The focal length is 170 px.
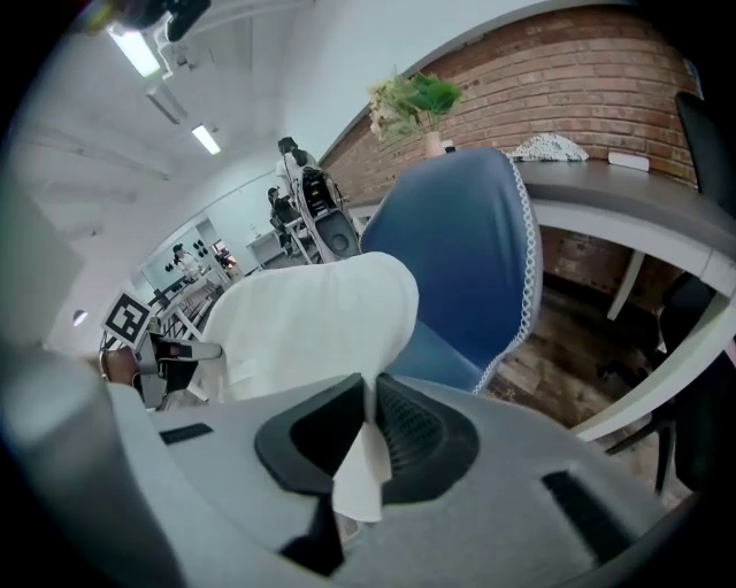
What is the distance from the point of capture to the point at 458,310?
316 millimetres

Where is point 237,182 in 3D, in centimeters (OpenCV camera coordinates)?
(-317.5, -260.8, 319.4)

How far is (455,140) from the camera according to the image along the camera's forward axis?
808mm

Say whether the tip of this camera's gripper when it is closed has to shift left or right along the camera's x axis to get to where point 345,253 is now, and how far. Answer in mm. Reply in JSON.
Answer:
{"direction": "left", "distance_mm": 233}

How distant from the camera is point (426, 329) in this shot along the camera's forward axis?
18.16 inches

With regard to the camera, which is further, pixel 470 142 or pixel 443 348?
pixel 470 142

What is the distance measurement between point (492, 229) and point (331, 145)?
7.779ft

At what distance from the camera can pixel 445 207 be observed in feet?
0.866

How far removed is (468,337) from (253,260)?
16.230 ft

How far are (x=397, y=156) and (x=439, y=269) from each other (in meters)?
1.453

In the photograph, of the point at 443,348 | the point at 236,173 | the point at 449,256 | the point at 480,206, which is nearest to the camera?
the point at 480,206

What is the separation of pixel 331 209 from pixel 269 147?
382.9cm

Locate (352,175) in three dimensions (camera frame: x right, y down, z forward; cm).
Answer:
(-21.7, -148.2, 199.7)

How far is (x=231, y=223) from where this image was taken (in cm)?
347.3

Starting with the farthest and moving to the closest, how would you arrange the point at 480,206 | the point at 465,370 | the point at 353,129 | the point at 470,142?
the point at 353,129 → the point at 470,142 → the point at 465,370 → the point at 480,206

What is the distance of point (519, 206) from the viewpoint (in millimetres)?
155

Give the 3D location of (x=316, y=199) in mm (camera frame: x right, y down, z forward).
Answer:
(-470, -815, 1422)

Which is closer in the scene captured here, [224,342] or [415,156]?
[224,342]

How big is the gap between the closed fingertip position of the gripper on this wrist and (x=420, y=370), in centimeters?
33.8

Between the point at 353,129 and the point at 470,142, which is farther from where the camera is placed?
the point at 353,129

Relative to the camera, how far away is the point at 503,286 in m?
0.202

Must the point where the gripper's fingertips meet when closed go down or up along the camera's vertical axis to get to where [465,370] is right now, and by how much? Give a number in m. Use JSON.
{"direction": "down", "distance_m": 0.122}

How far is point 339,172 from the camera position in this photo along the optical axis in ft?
7.277

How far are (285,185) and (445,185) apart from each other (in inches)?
64.47

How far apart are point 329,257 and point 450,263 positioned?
163.0 cm

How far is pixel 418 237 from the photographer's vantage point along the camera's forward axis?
347 millimetres

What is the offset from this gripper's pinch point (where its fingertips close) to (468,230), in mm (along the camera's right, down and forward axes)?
(156, -143, 128)
